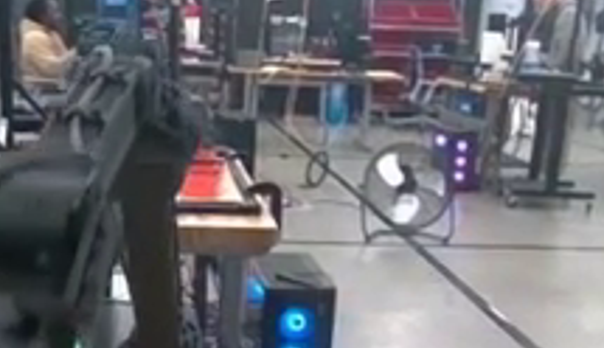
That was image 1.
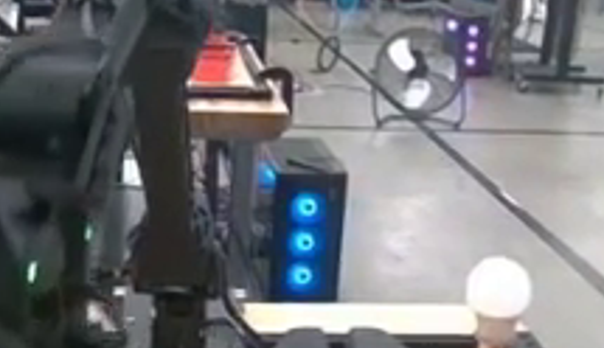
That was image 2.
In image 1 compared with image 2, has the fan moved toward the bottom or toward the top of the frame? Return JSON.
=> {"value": "toward the bottom"}
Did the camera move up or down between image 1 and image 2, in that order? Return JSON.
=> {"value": "down"}
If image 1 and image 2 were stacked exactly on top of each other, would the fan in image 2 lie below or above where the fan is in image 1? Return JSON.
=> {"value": "above"}
